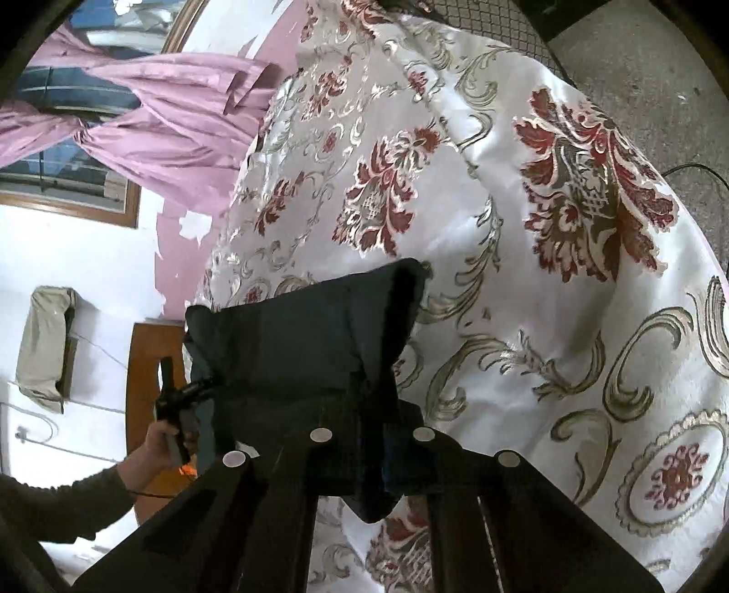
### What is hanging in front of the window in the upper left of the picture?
It is a set of pink curtains.

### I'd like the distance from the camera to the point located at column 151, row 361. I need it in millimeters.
1437 mm

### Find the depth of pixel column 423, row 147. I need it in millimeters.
220 mm

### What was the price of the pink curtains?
The photo cannot show that.

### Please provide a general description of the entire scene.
The photo shows a room with a large, shiny patterned fabric spread across a surface, on which a piece of dark cloth is lying. Dark gripper fingers reach in from the bottom, and a person's hand holding a dark device is visible at the left. Pink curtains hang by a window in the upper left.

